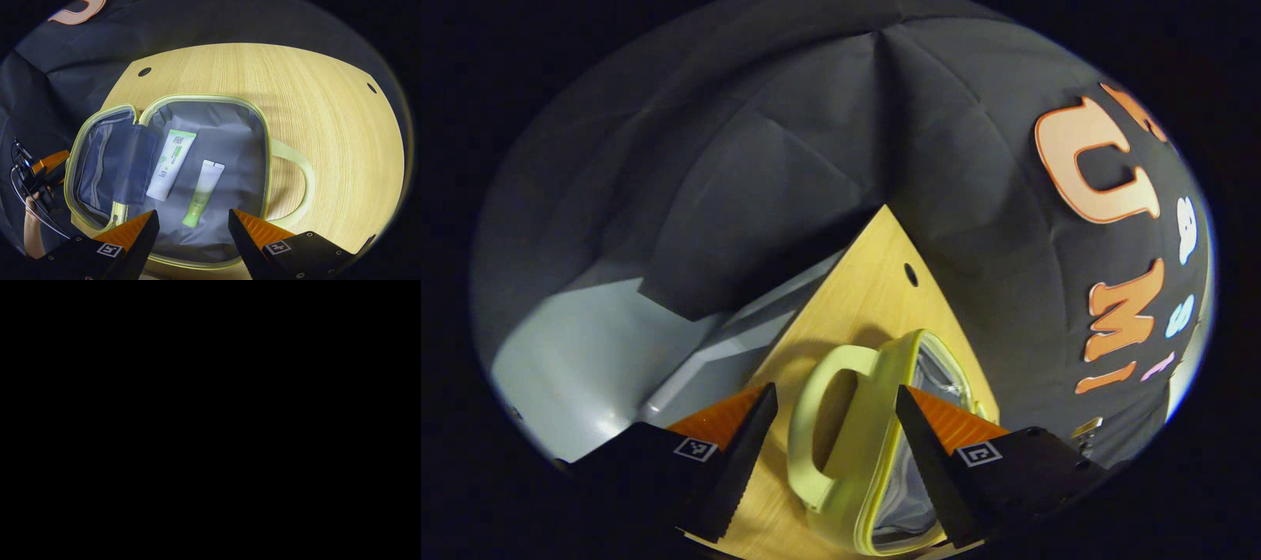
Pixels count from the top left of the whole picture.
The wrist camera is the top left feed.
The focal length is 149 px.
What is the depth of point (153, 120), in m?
0.272
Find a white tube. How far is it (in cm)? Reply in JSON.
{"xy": [170, 165], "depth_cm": 25.7}
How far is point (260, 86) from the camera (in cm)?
27.2
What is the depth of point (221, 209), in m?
0.218
